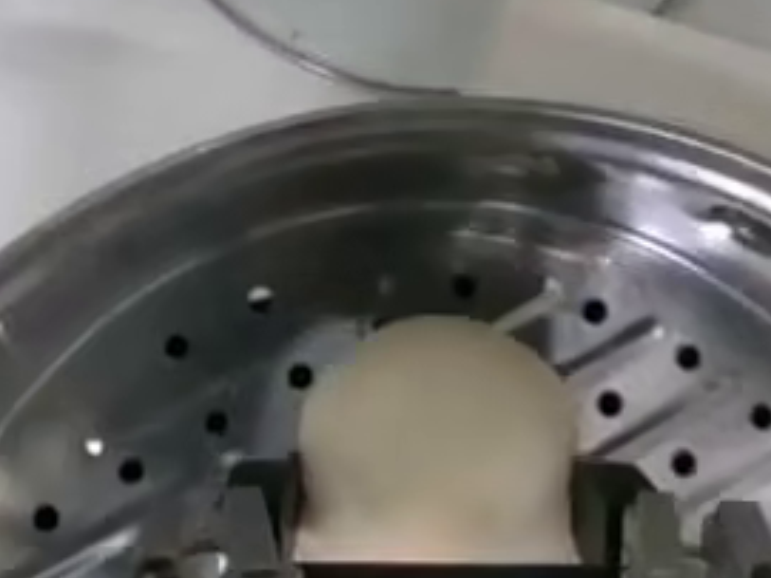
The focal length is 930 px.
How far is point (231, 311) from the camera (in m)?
0.244
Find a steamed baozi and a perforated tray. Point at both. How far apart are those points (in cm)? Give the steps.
Steamed baozi: at (436, 425), depth ≈ 23.2 cm
Perforated tray: at (66, 550), depth ≈ 23.6 cm
Gap across the image ≈ 9.9 cm
Depth gap = 23.6 - 23.2 = 0.4 cm
Distance = √(gap across the image² + depth gap²) = √(9.9² + 0.4²) = 9.9 cm
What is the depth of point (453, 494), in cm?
22.9
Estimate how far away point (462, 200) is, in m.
0.232
